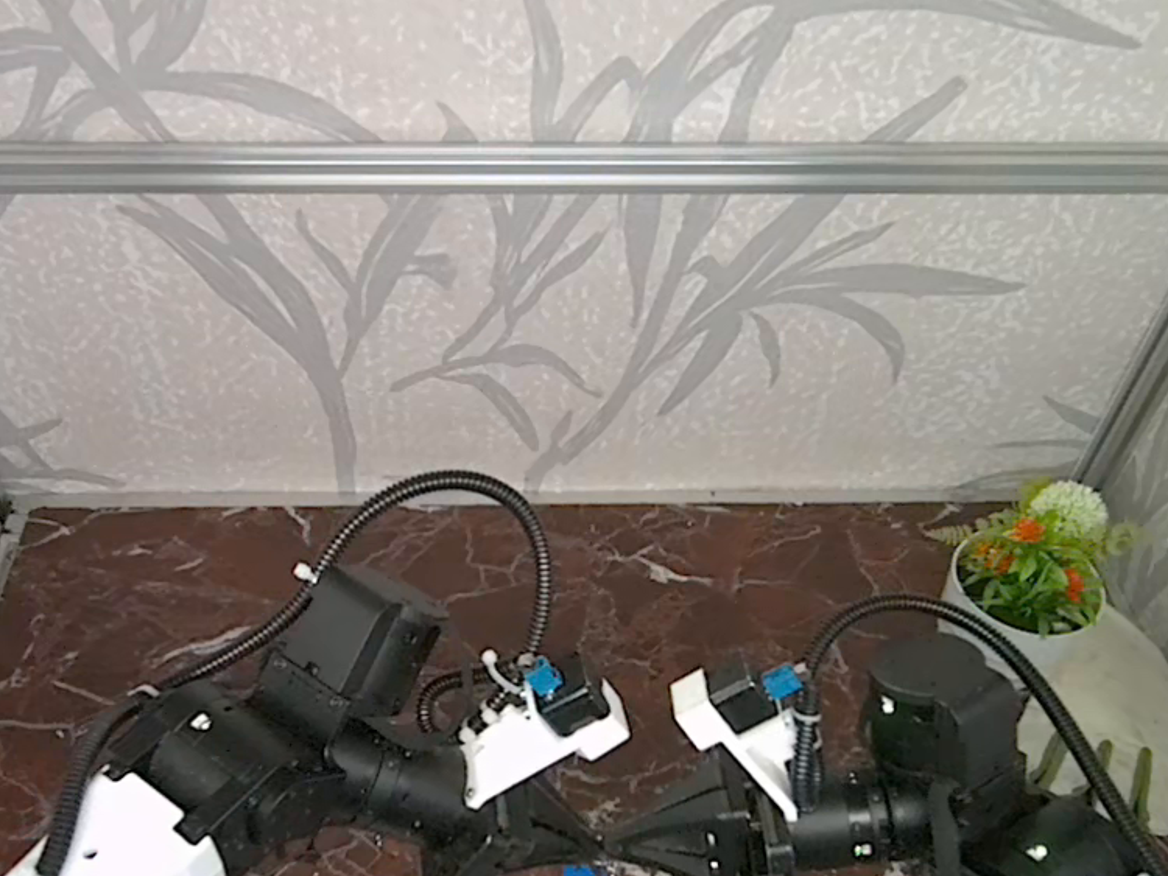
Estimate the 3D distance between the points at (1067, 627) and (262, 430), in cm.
80.4
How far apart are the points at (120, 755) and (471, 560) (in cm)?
71.3
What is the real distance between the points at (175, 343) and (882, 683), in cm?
80.4
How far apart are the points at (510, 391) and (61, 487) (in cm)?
51.5
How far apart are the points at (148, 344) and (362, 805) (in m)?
0.707
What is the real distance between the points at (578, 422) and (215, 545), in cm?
40.5
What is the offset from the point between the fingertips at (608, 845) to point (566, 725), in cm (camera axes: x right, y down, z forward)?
-3.0, -7.8, -8.1
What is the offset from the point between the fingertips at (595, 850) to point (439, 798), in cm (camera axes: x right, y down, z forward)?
-8.8, -4.1, -6.8
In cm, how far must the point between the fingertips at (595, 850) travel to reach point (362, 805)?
15.6
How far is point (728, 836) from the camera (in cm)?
62.4
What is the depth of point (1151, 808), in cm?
99.1
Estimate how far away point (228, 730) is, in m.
0.512
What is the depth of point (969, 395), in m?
1.193
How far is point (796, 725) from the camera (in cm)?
60.9
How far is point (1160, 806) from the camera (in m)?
0.992
